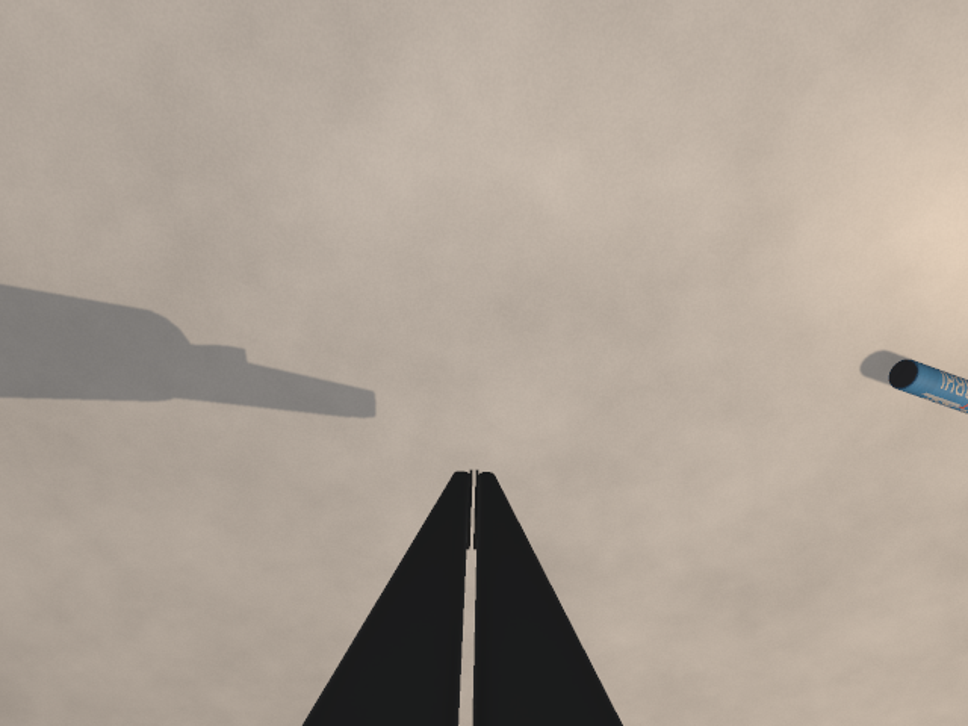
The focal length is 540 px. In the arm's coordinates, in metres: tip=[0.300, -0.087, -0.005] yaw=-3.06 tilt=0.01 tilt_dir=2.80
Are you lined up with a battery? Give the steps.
Battery: pixel (930, 384)
Going straight down, the gripper lands at: (474, 421)
Gap right in the picture: about 0.145 m
Gap up in the picture: about 0.024 m
Picture right, in the arm's axes = (cos(yaw), sin(yaw)) = (cos(-3.06), sin(-3.06)) = (-0.997, -0.082)
Picture up, in the arm's axes = (-sin(yaw), cos(yaw)) = (0.082, -0.997)
Move = gap right * picture right + gap up * picture up = 0.145 * (-0.997, -0.082) + 0.024 * (0.082, -0.997) = (-0.143, -0.036) m
Goal = tip + move = (0.300, -0.087) + (-0.143, -0.036) = (0.157, -0.123) m
Length of the move = sqrt((-0.143)^2 + (-0.036)^2) = 0.147 m
Lined up (within 0.02 m)? 0.147 >= 0.02, so no
